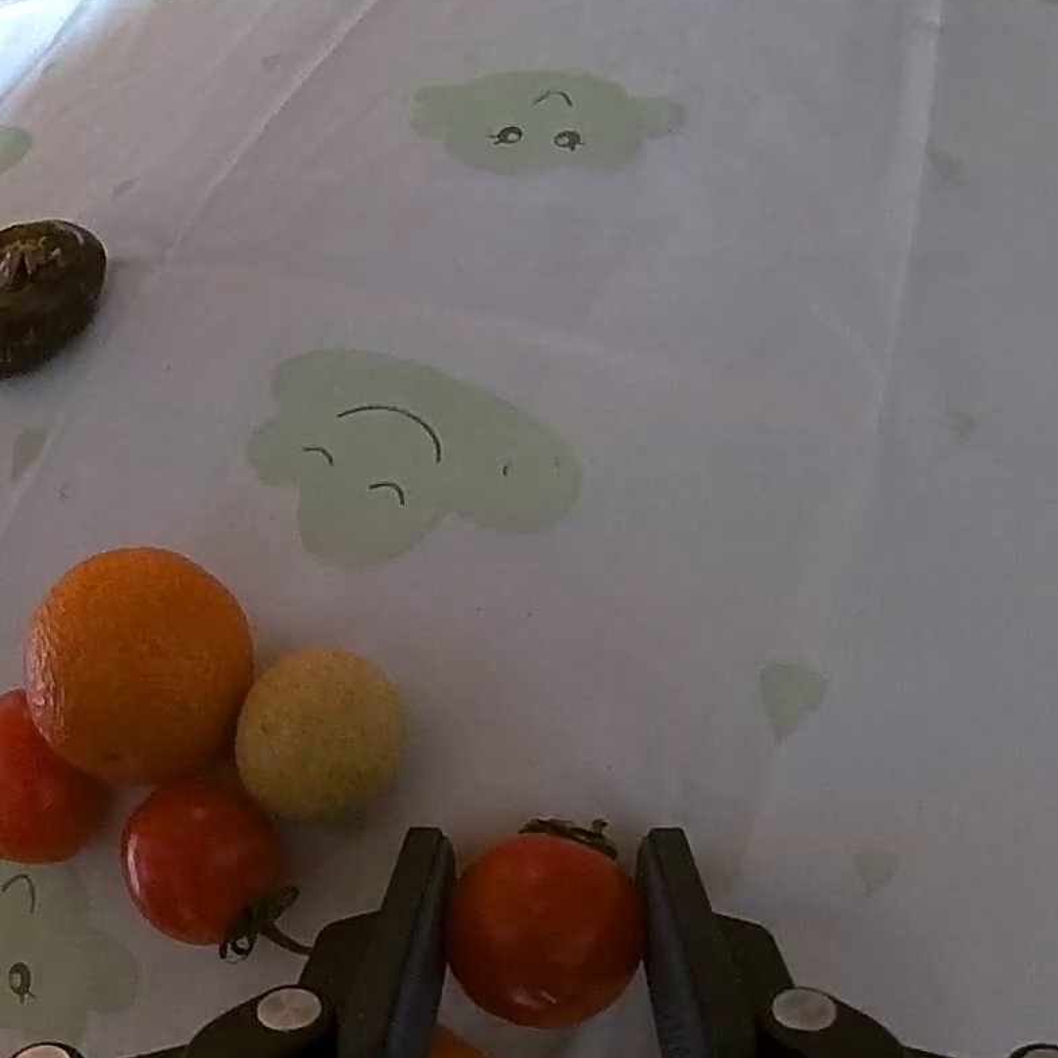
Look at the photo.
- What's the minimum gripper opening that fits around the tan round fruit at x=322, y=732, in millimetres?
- 26 millimetres
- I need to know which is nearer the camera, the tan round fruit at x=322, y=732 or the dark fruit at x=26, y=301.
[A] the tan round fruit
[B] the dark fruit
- A
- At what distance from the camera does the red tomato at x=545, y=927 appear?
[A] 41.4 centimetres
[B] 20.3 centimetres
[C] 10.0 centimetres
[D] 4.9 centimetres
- C
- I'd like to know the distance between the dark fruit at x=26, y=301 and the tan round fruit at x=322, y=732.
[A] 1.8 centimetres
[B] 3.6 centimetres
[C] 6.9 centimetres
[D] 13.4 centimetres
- D
